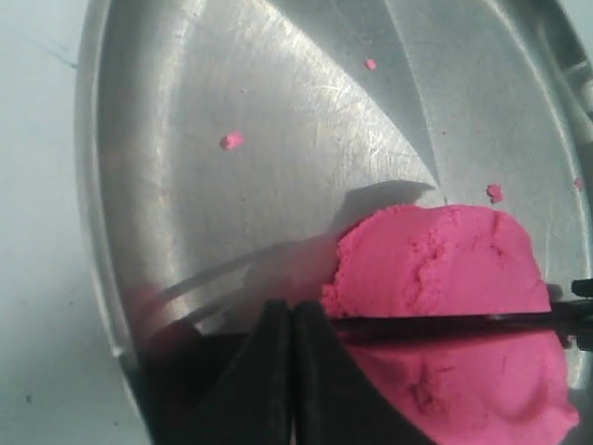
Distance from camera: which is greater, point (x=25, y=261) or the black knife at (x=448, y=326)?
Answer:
It's the black knife at (x=448, y=326).
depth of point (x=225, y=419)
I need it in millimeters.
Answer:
73 millimeters from the camera.
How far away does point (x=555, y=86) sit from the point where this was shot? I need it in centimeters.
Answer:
Maybe 24.4 centimeters.
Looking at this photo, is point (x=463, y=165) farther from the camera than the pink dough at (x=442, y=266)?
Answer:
Yes
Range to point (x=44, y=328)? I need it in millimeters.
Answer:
Its depth is about 102 millimeters.
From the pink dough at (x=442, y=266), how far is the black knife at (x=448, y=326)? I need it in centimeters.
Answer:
Estimated: 1.6 centimeters.
